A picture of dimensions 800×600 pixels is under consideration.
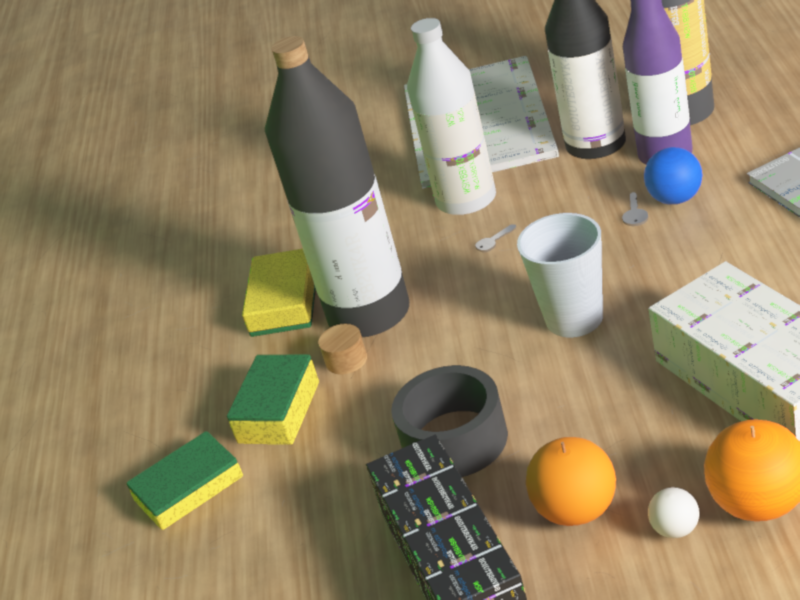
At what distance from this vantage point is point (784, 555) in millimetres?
1093

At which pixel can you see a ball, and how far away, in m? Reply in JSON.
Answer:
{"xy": [673, 175], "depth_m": 1.441}

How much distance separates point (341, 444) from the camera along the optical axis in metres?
1.305

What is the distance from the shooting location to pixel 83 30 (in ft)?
7.131

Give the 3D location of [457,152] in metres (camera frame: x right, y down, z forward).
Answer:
(0.061, -0.157, 1.506)

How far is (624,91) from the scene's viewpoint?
66.16 inches

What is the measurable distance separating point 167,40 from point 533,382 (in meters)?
1.006

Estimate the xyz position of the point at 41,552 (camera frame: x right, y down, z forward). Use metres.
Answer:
(-0.325, 0.229, 1.281)

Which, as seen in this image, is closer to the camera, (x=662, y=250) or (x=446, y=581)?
(x=446, y=581)

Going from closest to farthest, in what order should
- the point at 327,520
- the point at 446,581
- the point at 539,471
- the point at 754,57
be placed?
the point at 446,581 → the point at 539,471 → the point at 327,520 → the point at 754,57

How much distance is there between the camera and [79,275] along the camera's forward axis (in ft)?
5.349

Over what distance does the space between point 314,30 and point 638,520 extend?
105.9cm

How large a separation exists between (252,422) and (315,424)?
0.203ft

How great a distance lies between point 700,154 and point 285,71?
51.1 cm

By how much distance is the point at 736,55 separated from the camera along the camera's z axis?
1688mm

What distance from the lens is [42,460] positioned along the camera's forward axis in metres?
1.383

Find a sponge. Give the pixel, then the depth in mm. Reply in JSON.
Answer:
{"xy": [279, 294], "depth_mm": 1459}

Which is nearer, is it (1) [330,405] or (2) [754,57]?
(1) [330,405]

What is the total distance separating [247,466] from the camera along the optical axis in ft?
4.298
